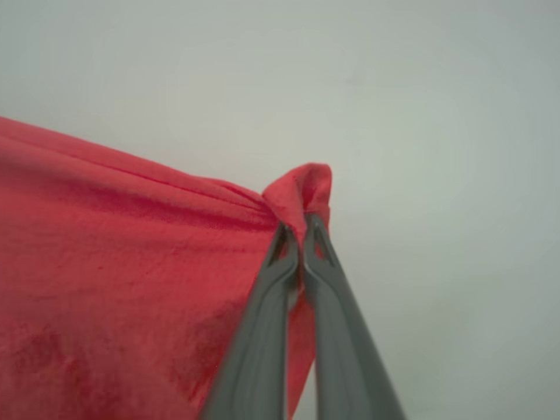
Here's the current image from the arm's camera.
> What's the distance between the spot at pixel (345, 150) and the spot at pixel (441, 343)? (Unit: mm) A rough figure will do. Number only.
227
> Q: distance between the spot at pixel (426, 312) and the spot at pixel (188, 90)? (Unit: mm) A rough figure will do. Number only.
315
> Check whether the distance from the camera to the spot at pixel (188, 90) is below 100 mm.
no
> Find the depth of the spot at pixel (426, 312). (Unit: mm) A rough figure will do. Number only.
280
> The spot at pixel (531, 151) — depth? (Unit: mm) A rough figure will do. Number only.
222
